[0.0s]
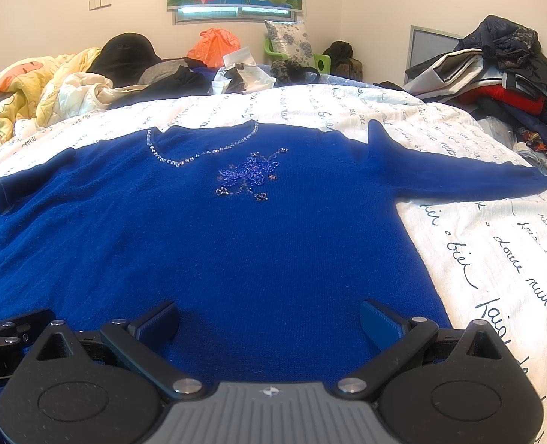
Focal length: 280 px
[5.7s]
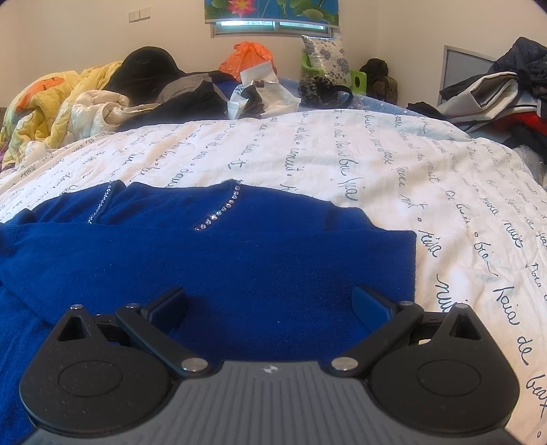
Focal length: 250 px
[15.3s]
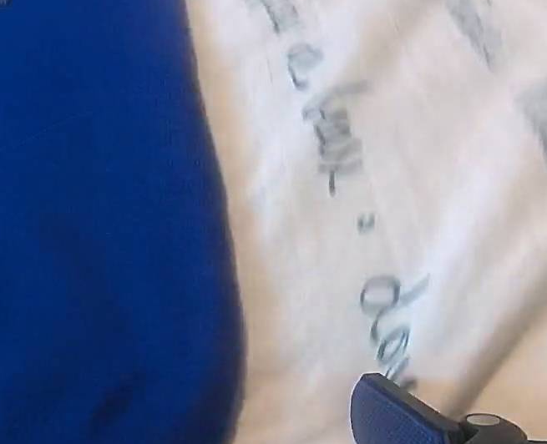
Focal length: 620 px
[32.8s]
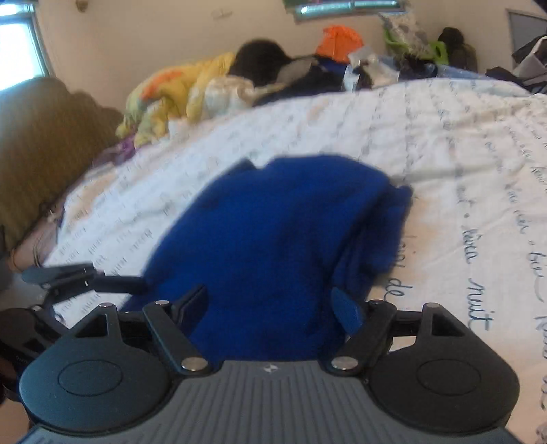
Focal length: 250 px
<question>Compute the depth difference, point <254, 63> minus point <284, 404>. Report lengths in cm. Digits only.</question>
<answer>76.8</answer>
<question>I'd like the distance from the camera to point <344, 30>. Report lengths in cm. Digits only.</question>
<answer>107.3</answer>
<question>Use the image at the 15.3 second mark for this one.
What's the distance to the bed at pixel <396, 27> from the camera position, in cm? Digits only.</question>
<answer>21.5</answer>
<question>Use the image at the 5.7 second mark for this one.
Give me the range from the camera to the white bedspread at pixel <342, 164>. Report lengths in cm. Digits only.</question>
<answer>29.7</answer>
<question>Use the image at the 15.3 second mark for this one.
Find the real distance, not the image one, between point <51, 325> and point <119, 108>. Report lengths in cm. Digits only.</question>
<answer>9.5</answer>
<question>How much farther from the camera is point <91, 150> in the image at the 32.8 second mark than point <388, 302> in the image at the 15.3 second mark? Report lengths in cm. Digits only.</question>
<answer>117.1</answer>
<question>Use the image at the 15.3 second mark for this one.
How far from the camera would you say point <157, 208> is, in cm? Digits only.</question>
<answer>20.7</answer>
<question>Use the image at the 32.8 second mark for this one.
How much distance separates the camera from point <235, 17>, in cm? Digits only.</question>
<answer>152.9</answer>
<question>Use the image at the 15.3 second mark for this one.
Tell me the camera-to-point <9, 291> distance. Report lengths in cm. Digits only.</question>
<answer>21.0</answer>
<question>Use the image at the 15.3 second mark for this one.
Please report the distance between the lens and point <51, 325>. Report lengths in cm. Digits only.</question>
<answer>19.5</answer>
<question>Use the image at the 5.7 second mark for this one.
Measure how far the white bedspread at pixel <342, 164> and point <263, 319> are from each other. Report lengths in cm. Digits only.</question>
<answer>22.7</answer>
